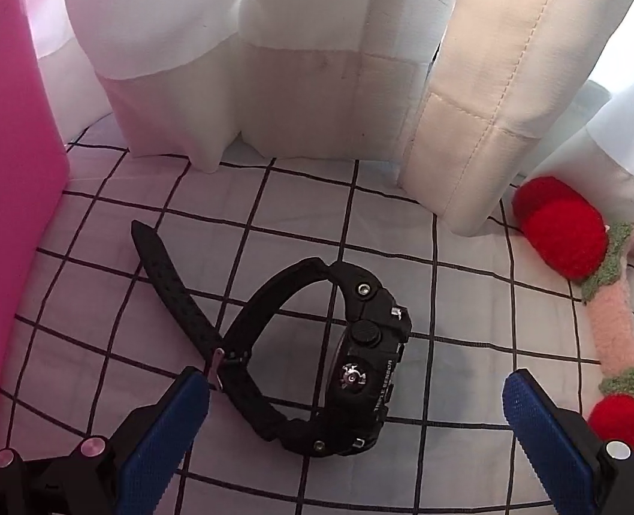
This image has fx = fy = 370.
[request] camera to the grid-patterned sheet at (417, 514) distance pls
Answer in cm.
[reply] ~12.1 centimeters.
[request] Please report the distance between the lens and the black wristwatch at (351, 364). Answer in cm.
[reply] ~10.1 centimeters.
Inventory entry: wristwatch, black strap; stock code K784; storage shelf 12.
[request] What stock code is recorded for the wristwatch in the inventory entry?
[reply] The recorded stock code is K784.
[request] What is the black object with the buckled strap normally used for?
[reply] Telling the time
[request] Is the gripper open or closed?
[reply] The gripper is open.
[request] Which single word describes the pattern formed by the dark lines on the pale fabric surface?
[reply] Grid
